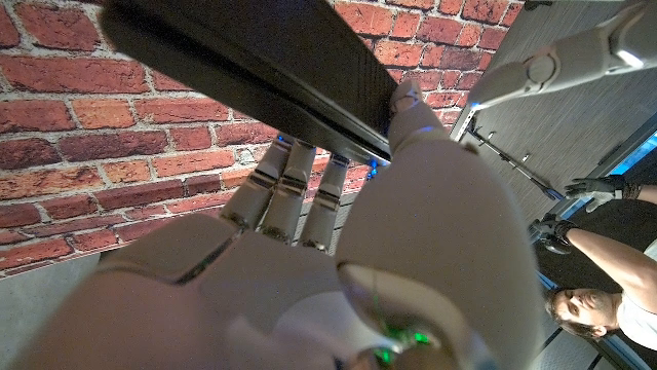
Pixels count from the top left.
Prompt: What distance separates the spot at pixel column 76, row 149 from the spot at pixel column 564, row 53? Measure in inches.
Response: distance from the spot at pixel column 76, row 149 to the spot at pixel column 564, row 53 is roughly 29.4 inches

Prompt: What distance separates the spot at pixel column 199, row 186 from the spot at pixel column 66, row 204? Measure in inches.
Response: distance from the spot at pixel column 199, row 186 to the spot at pixel column 66, row 204 is roughly 10.7 inches

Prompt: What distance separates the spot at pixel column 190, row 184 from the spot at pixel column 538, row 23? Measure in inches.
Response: distance from the spot at pixel column 190, row 184 to the spot at pixel column 538, row 23 is roughly 65.4 inches

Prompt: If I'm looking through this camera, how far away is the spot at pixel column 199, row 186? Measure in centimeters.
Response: The depth of the spot at pixel column 199, row 186 is 66.0 centimeters.

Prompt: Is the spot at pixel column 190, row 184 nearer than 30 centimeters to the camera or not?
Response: No.

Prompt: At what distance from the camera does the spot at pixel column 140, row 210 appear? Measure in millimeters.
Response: From the viewpoint of this photo, the spot at pixel column 140, row 210 is 619 millimeters away.

